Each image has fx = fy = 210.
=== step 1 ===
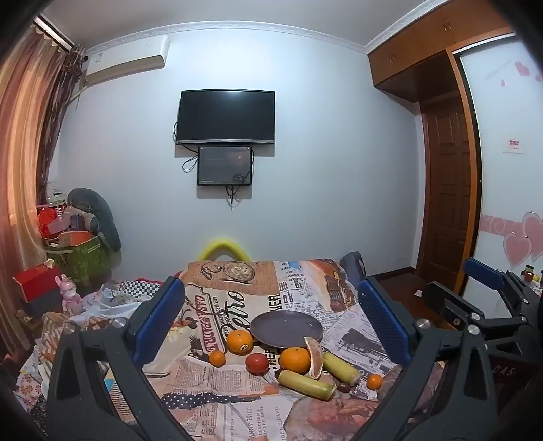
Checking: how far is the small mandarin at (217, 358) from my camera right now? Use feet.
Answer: Roughly 1.2 feet.
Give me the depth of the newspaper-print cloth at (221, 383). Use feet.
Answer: 1.0 feet, roughly.
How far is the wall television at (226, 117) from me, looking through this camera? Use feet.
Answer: Depth: 4.5 feet.
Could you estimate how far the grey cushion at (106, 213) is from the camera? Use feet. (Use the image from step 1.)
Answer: About 4.0 feet from the camera.
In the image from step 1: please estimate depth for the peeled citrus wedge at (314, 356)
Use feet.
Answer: Maybe 1.2 feet.
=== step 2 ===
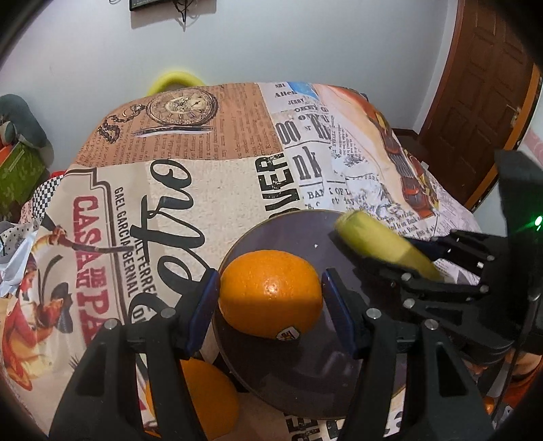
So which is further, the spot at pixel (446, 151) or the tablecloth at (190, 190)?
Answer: The spot at pixel (446, 151) is further.
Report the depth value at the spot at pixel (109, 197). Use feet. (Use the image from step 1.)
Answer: I'd say 4.3 feet.
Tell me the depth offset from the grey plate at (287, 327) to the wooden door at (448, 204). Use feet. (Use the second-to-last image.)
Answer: The gap is 3.3 feet.
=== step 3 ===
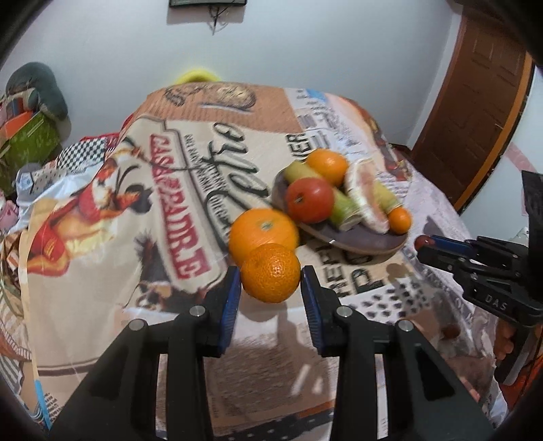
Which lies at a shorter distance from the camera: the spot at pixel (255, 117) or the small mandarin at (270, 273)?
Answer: The small mandarin at (270, 273).
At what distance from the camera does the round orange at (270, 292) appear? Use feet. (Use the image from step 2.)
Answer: The round orange at (270, 292) sits about 0.3 feet away.
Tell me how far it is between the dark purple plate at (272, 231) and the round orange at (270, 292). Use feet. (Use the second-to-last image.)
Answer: I'd say 0.3 feet.
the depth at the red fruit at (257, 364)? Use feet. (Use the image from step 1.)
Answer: 1.2 feet from the camera.
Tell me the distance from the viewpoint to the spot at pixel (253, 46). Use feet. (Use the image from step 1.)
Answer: It's about 4.5 feet away.
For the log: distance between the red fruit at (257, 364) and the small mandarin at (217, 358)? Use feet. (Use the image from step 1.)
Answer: They're about 0.3 feet apart.
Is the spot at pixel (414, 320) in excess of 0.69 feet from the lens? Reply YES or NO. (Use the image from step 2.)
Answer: NO
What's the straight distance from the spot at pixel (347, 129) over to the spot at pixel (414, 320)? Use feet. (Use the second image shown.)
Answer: It comes to 1.0 feet.
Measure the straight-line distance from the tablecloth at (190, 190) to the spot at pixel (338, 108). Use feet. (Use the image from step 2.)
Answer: I'd say 1.0 feet.
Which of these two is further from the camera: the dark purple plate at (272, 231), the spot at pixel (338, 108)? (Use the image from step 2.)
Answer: Looks like the spot at pixel (338, 108).
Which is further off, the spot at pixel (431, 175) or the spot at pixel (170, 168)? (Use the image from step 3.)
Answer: The spot at pixel (431, 175) is deeper.
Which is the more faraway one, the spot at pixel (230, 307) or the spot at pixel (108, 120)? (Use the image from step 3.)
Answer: That's the spot at pixel (108, 120).
